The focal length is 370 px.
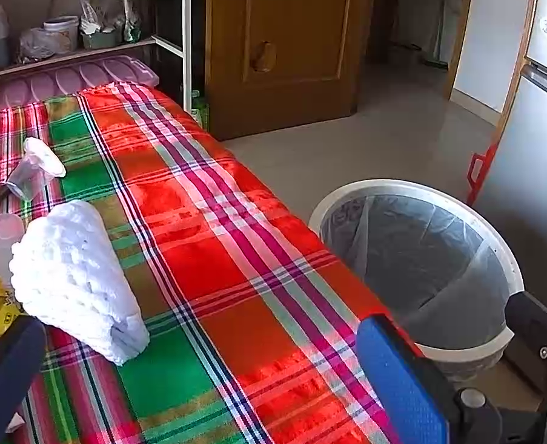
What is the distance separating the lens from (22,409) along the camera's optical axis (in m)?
0.137

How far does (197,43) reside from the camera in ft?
3.910

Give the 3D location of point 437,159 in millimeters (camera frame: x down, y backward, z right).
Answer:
(-270, -1579, 762)

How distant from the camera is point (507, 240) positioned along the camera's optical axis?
726 millimetres

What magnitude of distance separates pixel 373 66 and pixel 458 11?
1384mm

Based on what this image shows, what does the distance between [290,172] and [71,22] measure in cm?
92.7

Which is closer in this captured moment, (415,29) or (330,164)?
(330,164)

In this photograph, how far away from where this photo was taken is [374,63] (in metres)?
2.764

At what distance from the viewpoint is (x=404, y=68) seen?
284.4 centimetres

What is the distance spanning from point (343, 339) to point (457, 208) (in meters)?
0.290

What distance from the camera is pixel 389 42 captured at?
278.5 cm

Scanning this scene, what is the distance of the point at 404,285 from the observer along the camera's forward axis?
48.8 centimetres

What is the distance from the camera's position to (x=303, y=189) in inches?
48.84

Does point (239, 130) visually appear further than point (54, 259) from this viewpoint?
Yes

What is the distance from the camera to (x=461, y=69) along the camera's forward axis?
219.4cm

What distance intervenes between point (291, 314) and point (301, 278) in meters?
0.029

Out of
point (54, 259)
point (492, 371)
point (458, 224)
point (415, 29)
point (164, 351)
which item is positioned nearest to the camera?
point (54, 259)

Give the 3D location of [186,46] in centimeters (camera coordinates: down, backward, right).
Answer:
(-51.9, -99.4, -23.9)

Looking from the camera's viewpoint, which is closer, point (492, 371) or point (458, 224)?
point (458, 224)

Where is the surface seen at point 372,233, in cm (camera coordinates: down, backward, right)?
(1.4, -45.9, 12.6)

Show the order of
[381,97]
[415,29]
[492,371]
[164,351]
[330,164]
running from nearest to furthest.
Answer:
[164,351]
[492,371]
[330,164]
[381,97]
[415,29]

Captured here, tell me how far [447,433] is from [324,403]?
12.1 centimetres

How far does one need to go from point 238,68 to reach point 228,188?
3.600 feet
